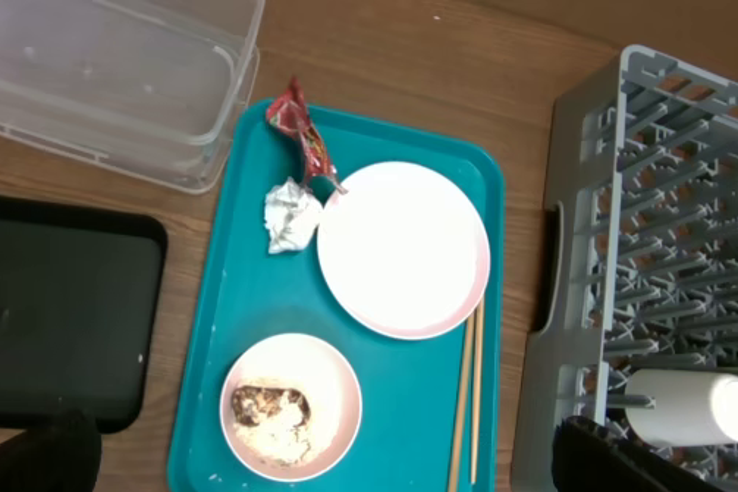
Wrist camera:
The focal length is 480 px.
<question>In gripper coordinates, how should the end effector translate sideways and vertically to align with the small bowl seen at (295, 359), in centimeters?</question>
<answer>Left: 3.1 cm, down: 20.0 cm</answer>
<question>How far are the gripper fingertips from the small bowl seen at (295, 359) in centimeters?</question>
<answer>35.2 cm</answer>
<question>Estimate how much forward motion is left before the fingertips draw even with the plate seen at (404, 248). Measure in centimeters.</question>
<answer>39.0 cm</answer>
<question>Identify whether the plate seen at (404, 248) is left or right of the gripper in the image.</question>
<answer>Right</answer>
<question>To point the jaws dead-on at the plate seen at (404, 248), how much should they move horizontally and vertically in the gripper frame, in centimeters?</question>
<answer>Right: 7.9 cm, down: 13.4 cm</answer>
